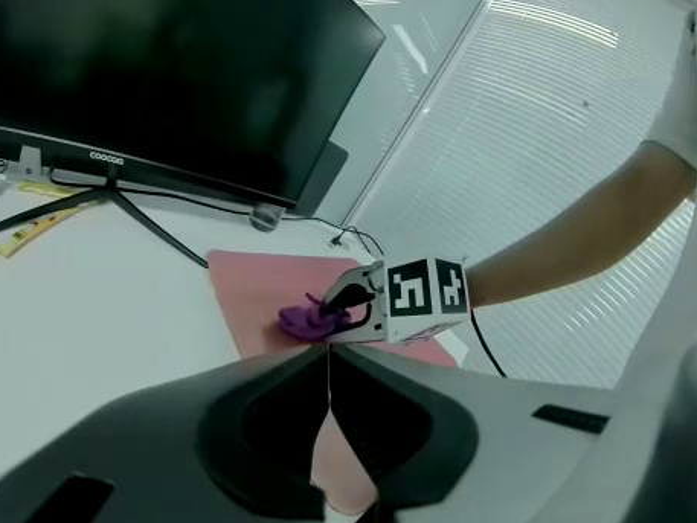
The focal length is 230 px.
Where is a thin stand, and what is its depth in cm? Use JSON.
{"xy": [160, 232], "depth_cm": 31.2}
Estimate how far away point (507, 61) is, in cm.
57.1
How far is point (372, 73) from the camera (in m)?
0.59
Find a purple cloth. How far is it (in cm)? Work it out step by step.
Position in the image: (313, 322)
Edges: (285, 308), (335, 331)
Span in the image = √((335 − 285)² + (331 − 308)²) = 55 px
Real span ≈ 7.3 cm
Distance from the camera = focal length × real span / span in the image = 230 × 7.3 / 55 = 30.5 cm
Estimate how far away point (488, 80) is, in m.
0.62
